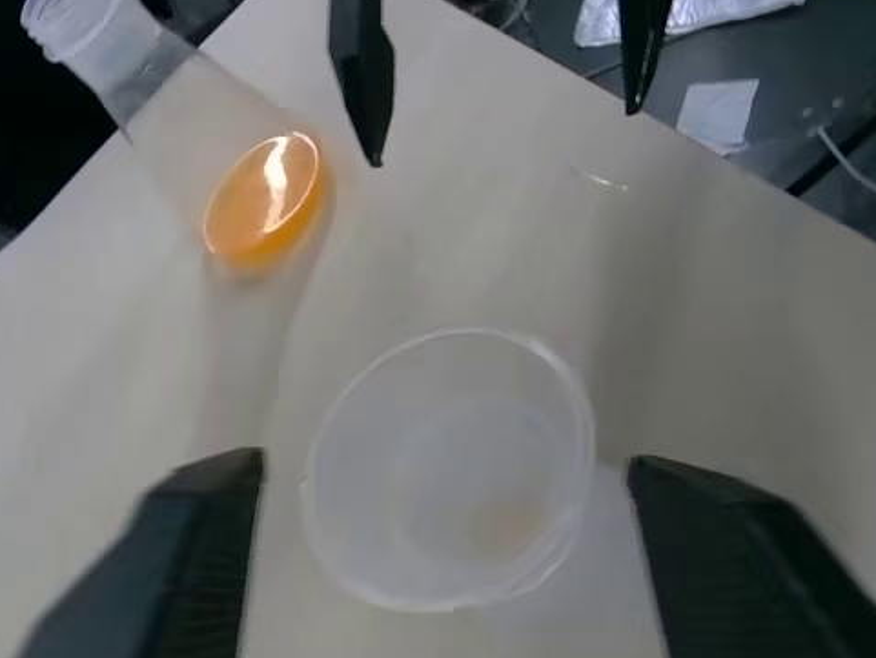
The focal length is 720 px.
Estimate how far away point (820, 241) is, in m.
0.280
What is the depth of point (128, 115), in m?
0.427
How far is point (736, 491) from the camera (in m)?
0.081
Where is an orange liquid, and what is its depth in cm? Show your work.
Position in the image: (261, 197)
Opposite edges: (224, 258), (311, 141)
Size in pixels = √((311 − 224)² + (258 − 141)²) = 146 px
Real size ≈ 9.5 cm
Distance = focal length × real size ÷ size in pixels = 720 × 9.5 ÷ 146 = 46.8 cm
